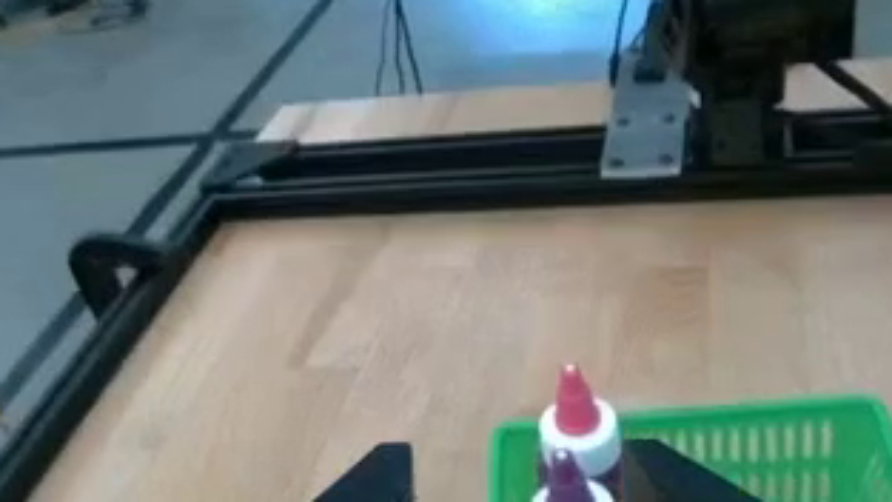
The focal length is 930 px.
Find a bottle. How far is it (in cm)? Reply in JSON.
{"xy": [579, 429], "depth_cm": 30.5}
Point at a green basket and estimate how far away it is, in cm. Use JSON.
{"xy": [807, 454], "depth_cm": 36.4}
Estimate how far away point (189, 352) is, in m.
0.56
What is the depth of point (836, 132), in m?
0.56
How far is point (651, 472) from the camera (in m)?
0.10
